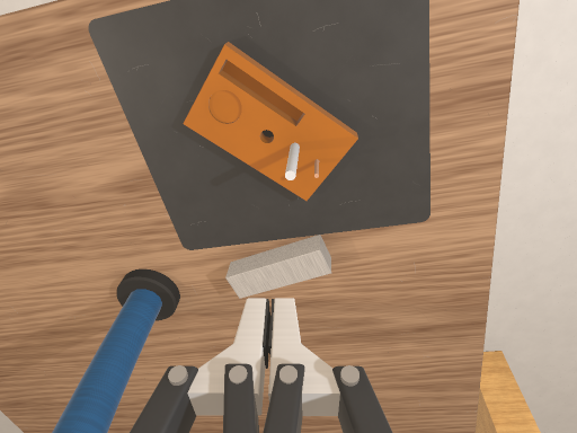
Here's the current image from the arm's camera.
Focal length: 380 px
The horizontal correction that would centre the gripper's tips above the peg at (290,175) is 7.0 cm.
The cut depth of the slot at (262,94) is 1.7 cm.
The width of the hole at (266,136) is 1.5 cm.
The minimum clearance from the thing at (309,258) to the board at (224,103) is 6.2 cm.
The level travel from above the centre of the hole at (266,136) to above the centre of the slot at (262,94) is 4.5 cm.
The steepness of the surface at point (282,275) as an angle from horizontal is 0 deg.
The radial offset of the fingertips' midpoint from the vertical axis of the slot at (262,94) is 4.6 cm.
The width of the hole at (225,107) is 3.5 cm.
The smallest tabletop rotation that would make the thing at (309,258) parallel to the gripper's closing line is 22 deg.
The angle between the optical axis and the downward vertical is 33 deg.
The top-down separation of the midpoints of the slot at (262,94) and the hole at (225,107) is 4.2 cm.
